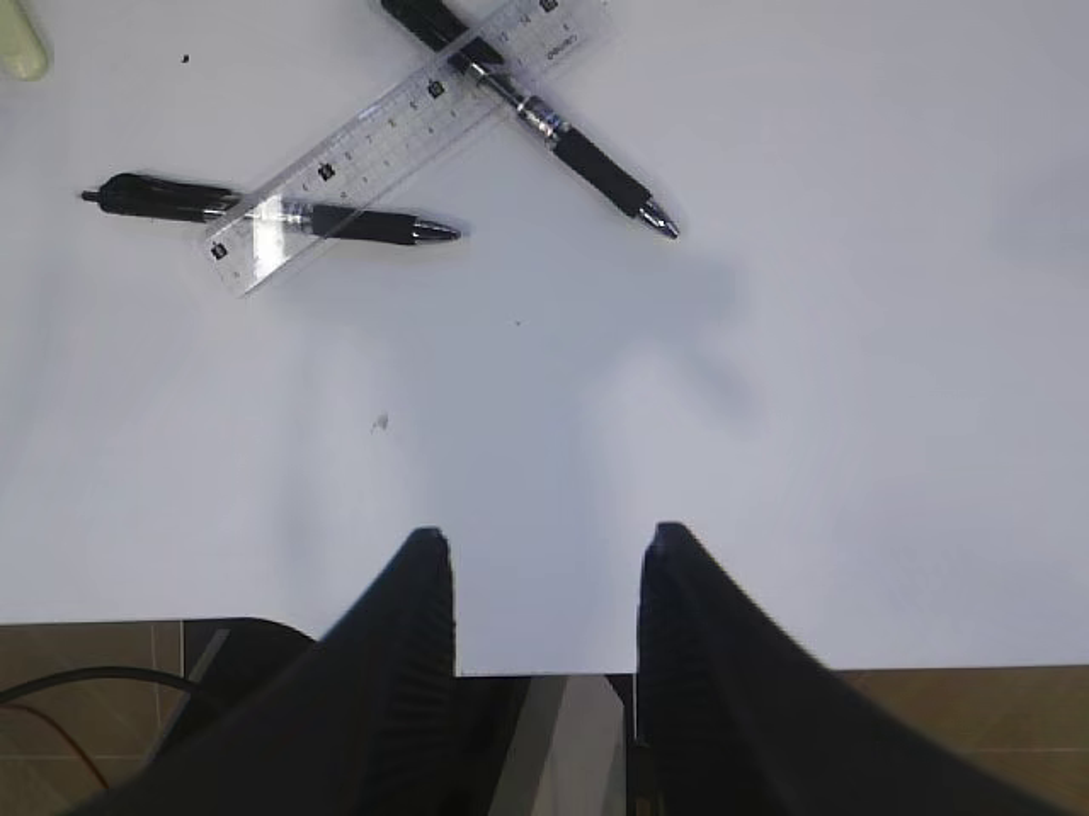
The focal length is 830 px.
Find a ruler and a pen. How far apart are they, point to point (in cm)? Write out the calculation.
Ruler: at (436, 106), depth: about 30.1 cm
Pen: at (130, 194), depth: about 31.7 cm
Difference in the image plane: about 12.1 cm
Depth difference = 31.7 - 30.1 = 1.6 cm
Total distance = sqrt(difference in the image plane^2 + depth difference^2) = sqrt(12.1^2 + 1.6^2) = 12.2 cm
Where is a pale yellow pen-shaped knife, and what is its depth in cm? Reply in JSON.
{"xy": [24, 58], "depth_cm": 32.5}
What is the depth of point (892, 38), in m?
0.290
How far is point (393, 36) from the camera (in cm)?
31.2
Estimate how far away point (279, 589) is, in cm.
32.2
